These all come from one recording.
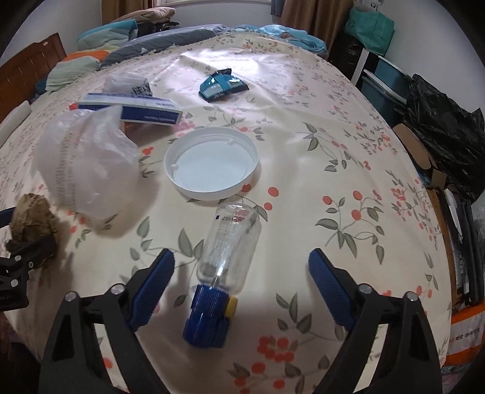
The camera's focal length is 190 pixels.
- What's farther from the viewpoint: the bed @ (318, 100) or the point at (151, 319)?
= bed @ (318, 100)
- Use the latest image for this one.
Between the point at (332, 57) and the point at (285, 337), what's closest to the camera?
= point at (285, 337)
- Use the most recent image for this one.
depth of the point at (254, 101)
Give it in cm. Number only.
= 25.7
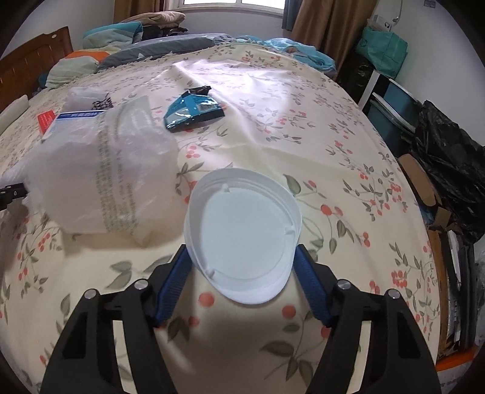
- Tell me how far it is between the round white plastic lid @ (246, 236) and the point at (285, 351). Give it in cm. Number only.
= 8.4
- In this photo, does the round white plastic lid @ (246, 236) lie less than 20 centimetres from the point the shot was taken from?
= yes
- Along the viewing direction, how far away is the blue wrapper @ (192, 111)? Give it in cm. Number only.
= 21.4
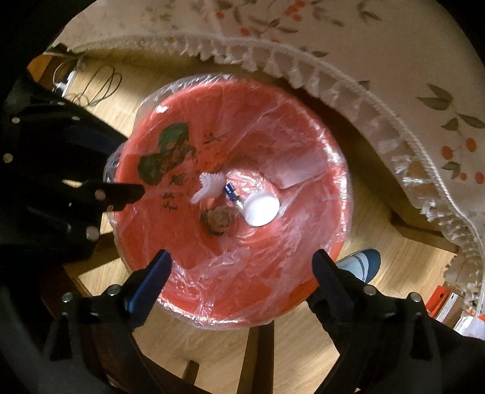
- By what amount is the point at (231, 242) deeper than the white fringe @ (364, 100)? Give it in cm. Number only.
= 31.0
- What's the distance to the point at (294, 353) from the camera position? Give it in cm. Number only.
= 47.7
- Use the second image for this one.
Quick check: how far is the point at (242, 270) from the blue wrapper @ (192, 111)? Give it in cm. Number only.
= 19.9
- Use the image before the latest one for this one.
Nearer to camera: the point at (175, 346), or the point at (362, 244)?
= point at (175, 346)
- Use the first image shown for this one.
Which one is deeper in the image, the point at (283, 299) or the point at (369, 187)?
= point at (369, 187)
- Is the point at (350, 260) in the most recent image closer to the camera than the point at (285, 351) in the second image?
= no
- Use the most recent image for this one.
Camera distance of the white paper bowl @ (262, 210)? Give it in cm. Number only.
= 44.0
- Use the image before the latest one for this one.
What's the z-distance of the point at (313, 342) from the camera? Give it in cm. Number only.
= 9.0
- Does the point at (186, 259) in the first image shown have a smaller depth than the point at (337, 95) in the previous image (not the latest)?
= yes
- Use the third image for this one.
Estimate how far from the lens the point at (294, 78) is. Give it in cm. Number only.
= 14.5
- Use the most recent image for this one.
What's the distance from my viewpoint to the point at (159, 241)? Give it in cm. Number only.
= 27.2
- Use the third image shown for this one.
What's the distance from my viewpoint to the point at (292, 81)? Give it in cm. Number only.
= 14.9
